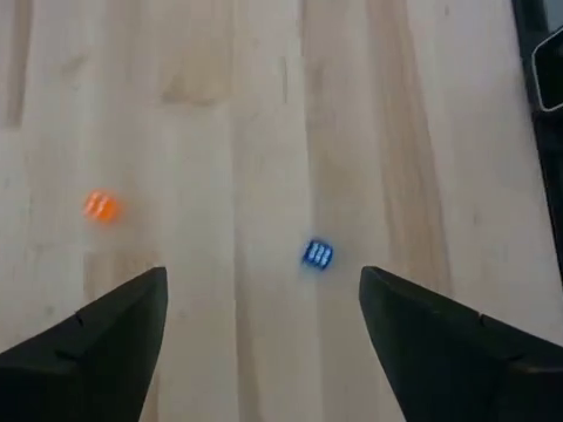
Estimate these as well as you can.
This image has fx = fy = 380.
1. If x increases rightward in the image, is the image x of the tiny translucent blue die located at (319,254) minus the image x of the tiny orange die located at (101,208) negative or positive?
Positive.
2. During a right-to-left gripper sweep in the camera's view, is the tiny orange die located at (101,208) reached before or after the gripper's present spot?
After.
